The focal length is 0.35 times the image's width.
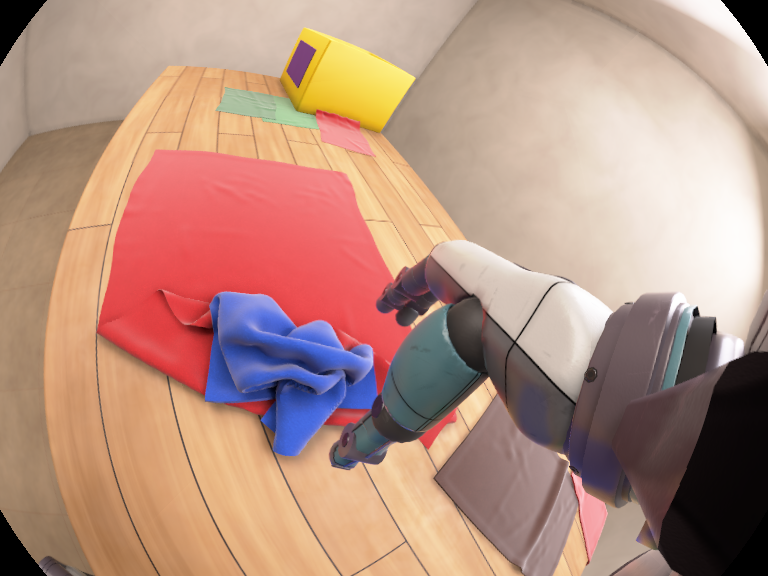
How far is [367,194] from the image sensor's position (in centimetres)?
66.4

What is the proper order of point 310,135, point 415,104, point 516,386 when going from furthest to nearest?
point 415,104 → point 310,135 → point 516,386

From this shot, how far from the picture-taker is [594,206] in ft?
4.42

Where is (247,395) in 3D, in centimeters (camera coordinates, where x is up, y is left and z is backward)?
(-12.2, 15.5, -26.0)

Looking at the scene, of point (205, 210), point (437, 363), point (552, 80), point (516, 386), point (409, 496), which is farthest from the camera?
point (552, 80)

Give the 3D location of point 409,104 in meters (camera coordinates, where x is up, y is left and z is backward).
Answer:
(2.029, -0.282, -2.466)

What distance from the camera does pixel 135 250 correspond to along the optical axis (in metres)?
0.27

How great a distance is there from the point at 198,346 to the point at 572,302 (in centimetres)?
35.3

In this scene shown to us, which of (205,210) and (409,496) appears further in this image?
(205,210)

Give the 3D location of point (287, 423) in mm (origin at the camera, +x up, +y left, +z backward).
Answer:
(-148, 105, -253)

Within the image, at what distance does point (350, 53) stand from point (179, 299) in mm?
914

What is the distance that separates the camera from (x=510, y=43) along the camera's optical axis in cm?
145.4

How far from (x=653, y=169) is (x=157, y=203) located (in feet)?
7.48

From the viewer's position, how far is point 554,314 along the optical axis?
0.219ft

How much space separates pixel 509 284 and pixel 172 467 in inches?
13.46

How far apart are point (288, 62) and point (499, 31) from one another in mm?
2092

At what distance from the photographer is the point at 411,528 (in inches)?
10.05

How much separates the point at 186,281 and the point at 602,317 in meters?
0.42

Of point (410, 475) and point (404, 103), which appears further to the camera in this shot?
point (404, 103)

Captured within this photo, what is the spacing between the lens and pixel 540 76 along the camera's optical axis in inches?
54.36

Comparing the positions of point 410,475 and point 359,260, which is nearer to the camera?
point 410,475

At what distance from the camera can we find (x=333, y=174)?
640mm

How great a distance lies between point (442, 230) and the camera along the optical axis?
0.76 meters
